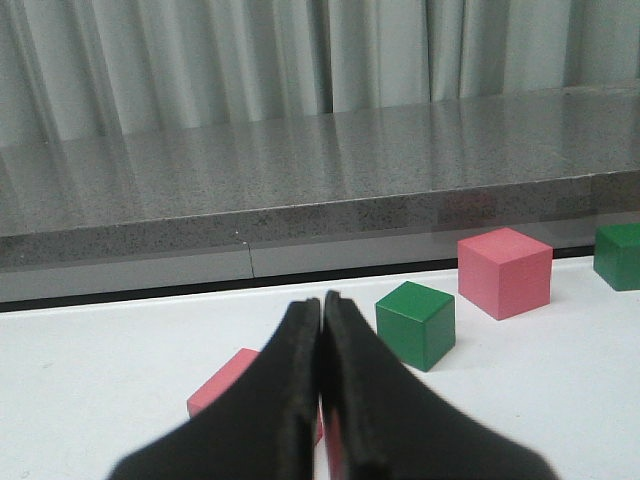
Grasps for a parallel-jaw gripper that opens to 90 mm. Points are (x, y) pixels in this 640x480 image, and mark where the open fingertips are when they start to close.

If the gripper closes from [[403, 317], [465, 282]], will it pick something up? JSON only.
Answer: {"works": false, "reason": "finger_hits_object"}

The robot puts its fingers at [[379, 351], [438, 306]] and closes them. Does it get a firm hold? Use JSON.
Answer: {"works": true}

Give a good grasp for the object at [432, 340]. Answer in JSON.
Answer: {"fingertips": [[370, 319], [472, 338]]}

